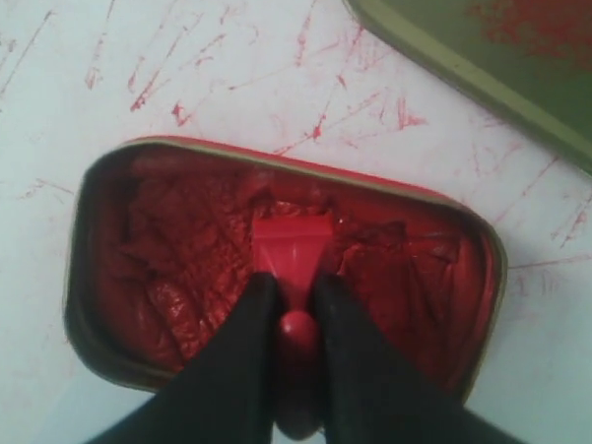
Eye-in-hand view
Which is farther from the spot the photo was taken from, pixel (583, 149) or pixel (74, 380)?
Pixel (74, 380)
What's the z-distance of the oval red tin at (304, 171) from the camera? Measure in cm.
15.2cm
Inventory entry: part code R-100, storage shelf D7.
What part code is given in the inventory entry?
The part code given is R-100.
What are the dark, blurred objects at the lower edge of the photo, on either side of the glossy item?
Gripper fingers
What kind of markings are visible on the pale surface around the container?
Red streaks and smears
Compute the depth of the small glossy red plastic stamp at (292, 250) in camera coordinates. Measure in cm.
11.6cm
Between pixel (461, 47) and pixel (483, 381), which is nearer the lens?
Pixel (461, 47)
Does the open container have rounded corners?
Yes, the open container has rounded corners.
